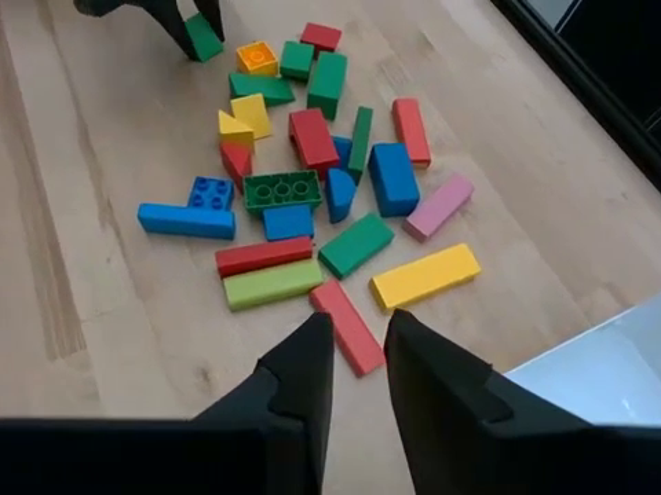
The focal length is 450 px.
| the yellow bar at pixel [446, 268] lateral side vs the fingertips | Right |
| forward end effector travel left to the yellow bar at pixel [446, 268] | 0.242 metres |
| sensor-to-green block at pixel [366, 235] distance | 0.374 metres |
| the pink bar at pixel [439, 205] side relative to gripper (left/right) | Right |
| the stray blue block at pixel [391, 171] z distance from camera | 0.387 metres |
| the stray blue block at pixel [391, 171] left or right of hand | Right |
| approach-axis distance from fingertips to the pink bar at pixel [439, 205] | 0.287 metres |
